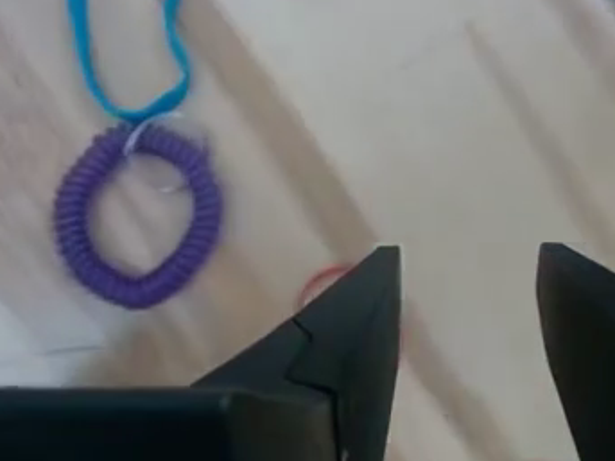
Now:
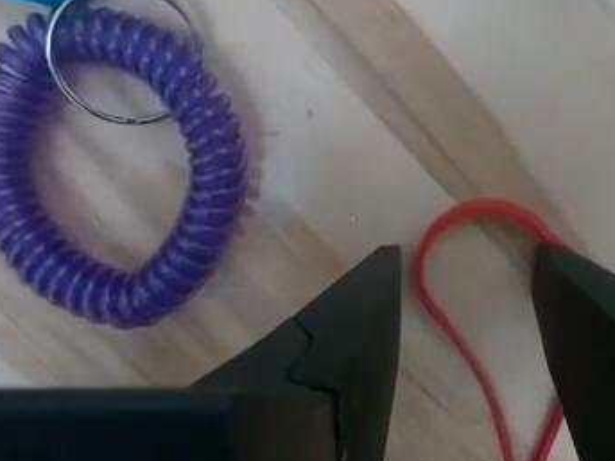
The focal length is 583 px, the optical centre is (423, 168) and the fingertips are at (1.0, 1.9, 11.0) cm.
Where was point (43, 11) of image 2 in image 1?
[127, 124]
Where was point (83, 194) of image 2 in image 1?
[114, 229]
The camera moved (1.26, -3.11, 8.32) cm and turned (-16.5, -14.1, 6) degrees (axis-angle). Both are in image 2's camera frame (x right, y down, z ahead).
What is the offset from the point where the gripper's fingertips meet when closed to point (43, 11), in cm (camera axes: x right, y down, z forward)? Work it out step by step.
Same point in image 1: (127, 124)
Lens distortion: small
With the camera's turn undone = (127, 124) rotated by (16.5, 14.1, -6) degrees = (268, -18)
Parallax in x = 268 - 43 = 225 px
Pixels from centre = 268 - 423 = -155 px
Depth = (focal length · move right - pixels from centre · move ahead) / parallax = (583 · 1.26 - (-155) · 8.32) / 225 = (734.58 - (-1289.6)) / 225 = 2024.18 / 225 = 9.0 cm
Right of the camera = (x - centre x) · depth / focal length = (43 - 423) · 9.0 / 583 = -5.9 cm
Down from the camera = (y - centre y) · depth / focal length = (11 - 168) · 9.0 / 583 = -2.4 cm
From the fingertips = (right, down, depth) - fingertips = (-5.9, -2.4, 9.0) - (1.0, 1.9, 11.0) = (-6.9, -4.3, -2.0) cm
Between the fingers? no
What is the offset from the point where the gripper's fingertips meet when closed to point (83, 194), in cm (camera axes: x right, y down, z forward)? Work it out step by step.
Same point in image 1: (114, 229)
Lens distortion: small
With the camera's turn undone = (114, 229) rotated by (16.5, 14.1, -6) degrees = (278, 84)
Parallax in x = 278 - 83 = 195 px
Pixels from centre = 278 - 423 = -145 px
Depth = (focal length · move right - pixels from centre · move ahead) / parallax = (583 · 1.26 - (-145) · 8.32) / 195 = (734.58 - (-1206.4)) / 195 = 1940.98 / 195 = 10.0 cm
Right of the camera = (x - centre x) · depth / focal length = (83 - 423) · 10.0 / 583 = -5.8 cm
Down from the camera = (y - centre y) · depth / focal length = (194 - 168) · 10.0 / 583 = 0.4 cm
From the fingertips = (right, down, depth) - fingertips = (-5.8, 0.4, 10.0) - (1.0, 1.9, 11.0) = (-6.8, -1.5, -1.0) cm
Between the fingers? no
